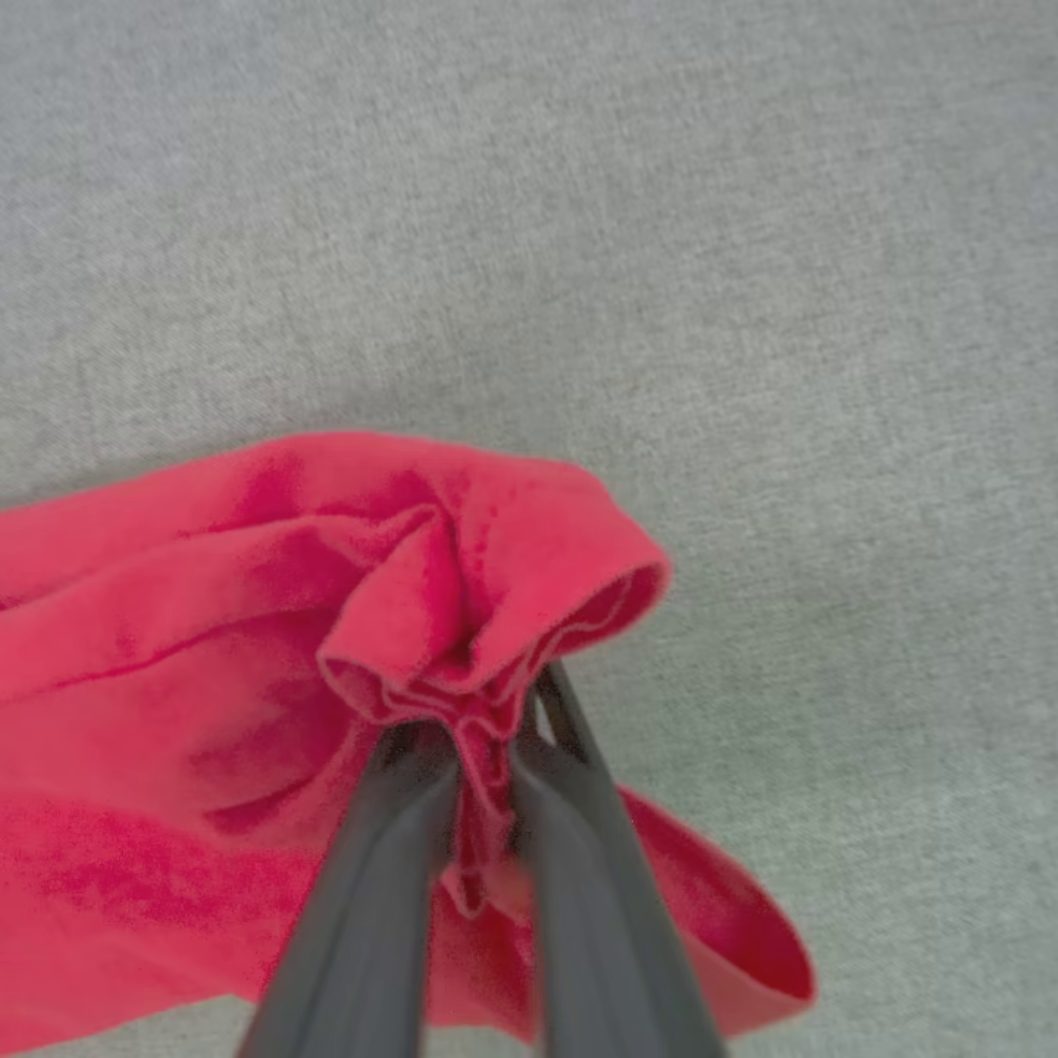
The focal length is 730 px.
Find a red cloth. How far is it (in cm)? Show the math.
Position in the image: (41, 764)
Edge pixels: (65, 497), (160, 1009)
Size in pixels = sqrt((160 - 65)^2 + (1009 - 497)^2) = 521 px
Real size: about 12.5 cm
Distance from the camera = focal length * real size / size in pixels = 730 * 12.5 / 521 = 17.5 cm
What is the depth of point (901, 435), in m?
0.171
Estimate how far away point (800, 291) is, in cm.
18.1
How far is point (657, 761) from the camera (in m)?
0.167
